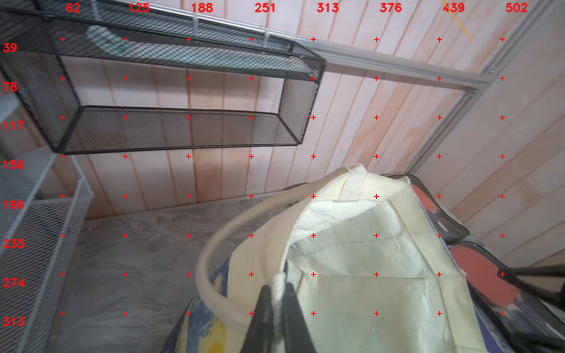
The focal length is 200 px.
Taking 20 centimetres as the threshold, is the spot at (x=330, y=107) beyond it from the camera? Yes
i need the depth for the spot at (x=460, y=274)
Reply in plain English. The z-distance from the camera to the spot at (x=460, y=274) is 21.7 centimetres.
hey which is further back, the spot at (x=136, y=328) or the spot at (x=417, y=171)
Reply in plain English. Given the spot at (x=136, y=328) and the spot at (x=417, y=171), the farther one from the lens is the spot at (x=417, y=171).
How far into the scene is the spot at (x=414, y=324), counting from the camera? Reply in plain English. The spot at (x=414, y=324) lies at roughly 22.4 centimetres from the camera.
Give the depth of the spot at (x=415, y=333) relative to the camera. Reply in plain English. By my estimate, the spot at (x=415, y=333) is 22.2 centimetres from the camera.
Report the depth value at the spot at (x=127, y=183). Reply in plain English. In this image, the depth of the spot at (x=127, y=183) is roughly 43.7 centimetres.
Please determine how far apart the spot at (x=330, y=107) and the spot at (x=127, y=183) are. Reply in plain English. The distance of the spot at (x=330, y=107) from the spot at (x=127, y=183) is about 51.0 centimetres.
